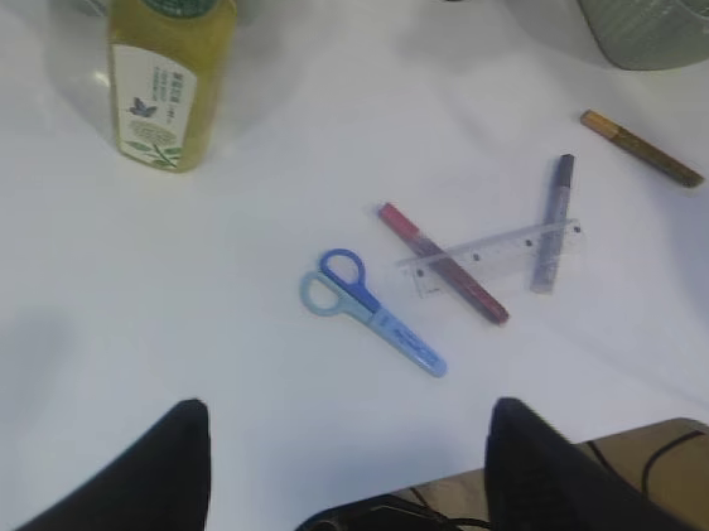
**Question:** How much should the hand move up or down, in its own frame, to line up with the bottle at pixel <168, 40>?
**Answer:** 7.1 centimeters up

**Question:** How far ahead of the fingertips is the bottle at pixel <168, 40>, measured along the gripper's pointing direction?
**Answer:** 22.9 centimeters

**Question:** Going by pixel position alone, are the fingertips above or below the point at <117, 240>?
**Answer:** below

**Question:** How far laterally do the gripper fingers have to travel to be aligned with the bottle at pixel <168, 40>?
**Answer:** 8.9 centimeters left

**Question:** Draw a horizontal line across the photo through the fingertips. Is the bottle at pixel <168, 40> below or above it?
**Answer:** above

